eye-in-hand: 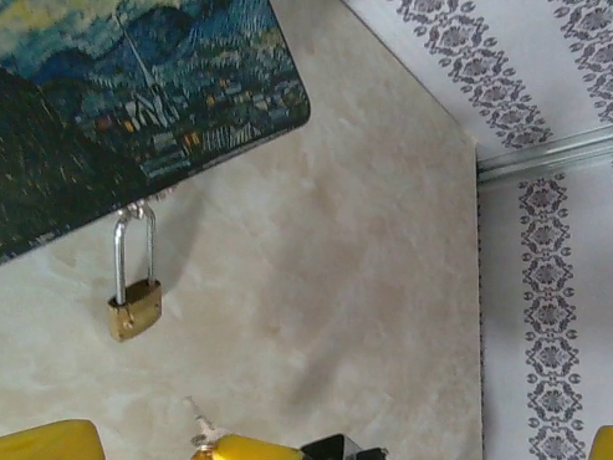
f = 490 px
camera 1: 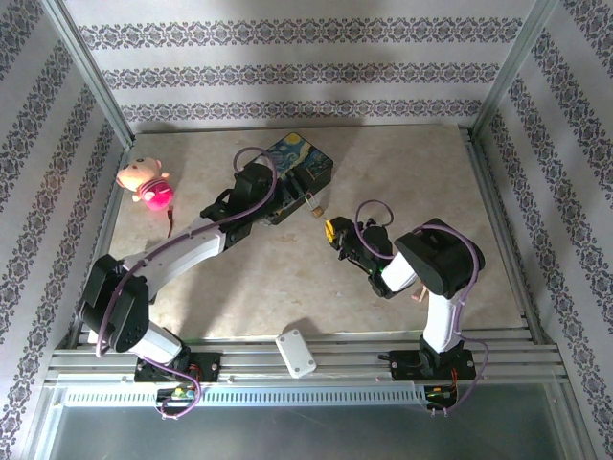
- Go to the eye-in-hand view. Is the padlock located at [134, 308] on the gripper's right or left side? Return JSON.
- {"result": "left"}
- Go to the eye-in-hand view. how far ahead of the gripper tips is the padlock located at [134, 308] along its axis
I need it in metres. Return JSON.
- {"result_m": 0.151}
